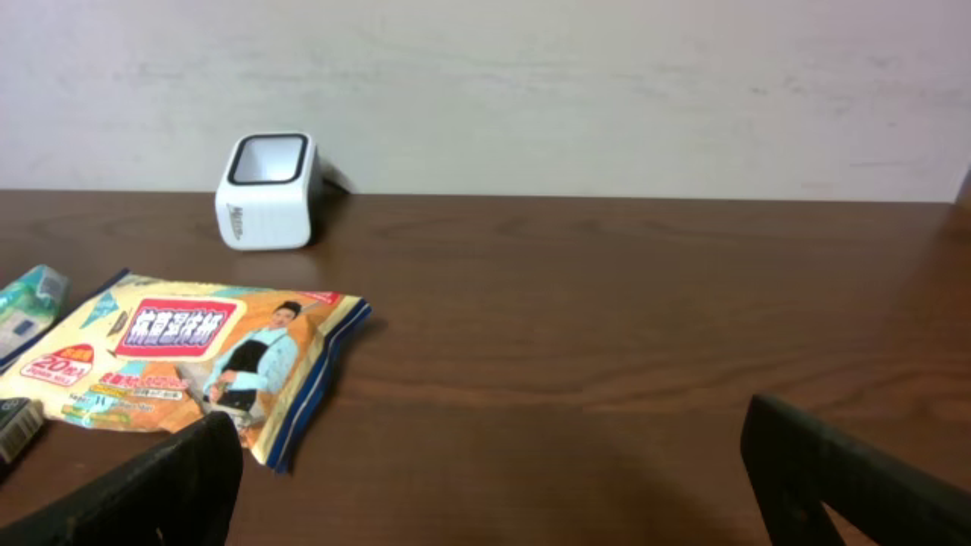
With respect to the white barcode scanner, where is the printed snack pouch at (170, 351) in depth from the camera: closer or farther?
Closer
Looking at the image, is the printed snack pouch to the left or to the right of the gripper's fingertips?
Left
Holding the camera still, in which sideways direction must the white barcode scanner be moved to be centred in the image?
Right
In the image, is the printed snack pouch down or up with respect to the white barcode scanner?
Down
